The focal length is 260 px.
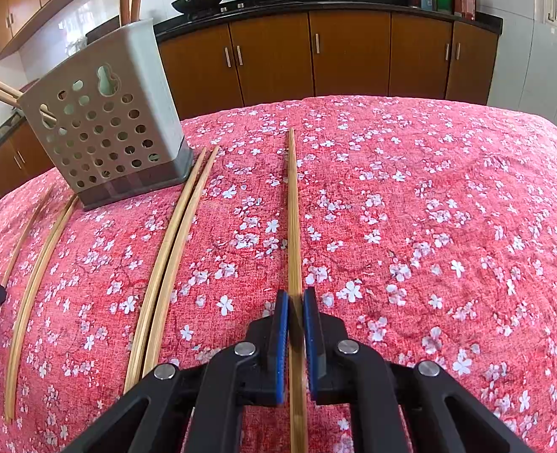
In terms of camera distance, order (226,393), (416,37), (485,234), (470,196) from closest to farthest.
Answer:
(226,393)
(485,234)
(470,196)
(416,37)

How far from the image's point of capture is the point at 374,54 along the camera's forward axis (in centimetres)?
106.5

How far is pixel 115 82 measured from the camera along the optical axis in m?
0.14

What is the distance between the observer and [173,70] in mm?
1099

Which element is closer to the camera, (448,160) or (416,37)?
(448,160)

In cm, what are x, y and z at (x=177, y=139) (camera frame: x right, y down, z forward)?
(-9.1, -7.7, 21.3)

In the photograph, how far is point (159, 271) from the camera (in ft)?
0.49

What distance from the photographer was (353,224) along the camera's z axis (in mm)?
159

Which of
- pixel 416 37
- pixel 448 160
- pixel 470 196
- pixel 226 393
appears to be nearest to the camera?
pixel 226 393

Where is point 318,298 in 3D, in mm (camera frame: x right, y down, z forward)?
(20, 37, 129)

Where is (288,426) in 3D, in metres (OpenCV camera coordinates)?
(0.003, 0.086, 0.088)

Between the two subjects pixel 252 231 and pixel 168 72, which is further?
pixel 168 72

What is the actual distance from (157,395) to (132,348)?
3.31 inches

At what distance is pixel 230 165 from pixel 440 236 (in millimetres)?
176

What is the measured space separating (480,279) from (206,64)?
1392 mm

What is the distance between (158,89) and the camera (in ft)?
0.56

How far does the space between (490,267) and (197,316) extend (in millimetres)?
174

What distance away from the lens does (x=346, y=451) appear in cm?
7.6

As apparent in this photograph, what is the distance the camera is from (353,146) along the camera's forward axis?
0.723ft

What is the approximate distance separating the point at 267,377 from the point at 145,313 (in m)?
0.10

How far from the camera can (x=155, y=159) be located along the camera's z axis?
0.20 meters

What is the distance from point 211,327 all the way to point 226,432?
8.7cm

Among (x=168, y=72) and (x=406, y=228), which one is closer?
(x=406, y=228)
